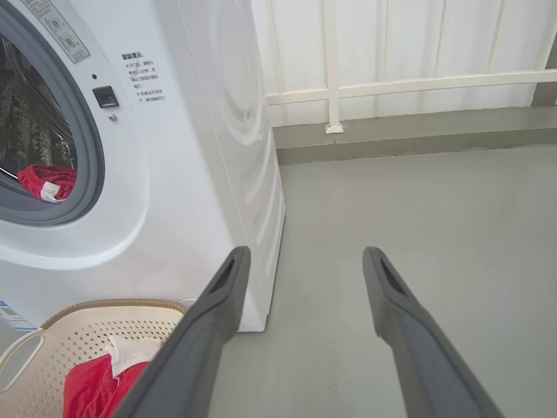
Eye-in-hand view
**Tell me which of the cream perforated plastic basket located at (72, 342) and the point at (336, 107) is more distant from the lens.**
the point at (336, 107)

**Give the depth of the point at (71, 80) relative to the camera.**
~34.0 cm

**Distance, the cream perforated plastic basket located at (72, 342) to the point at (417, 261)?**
~76.5 cm

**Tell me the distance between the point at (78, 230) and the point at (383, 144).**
~104.5 cm

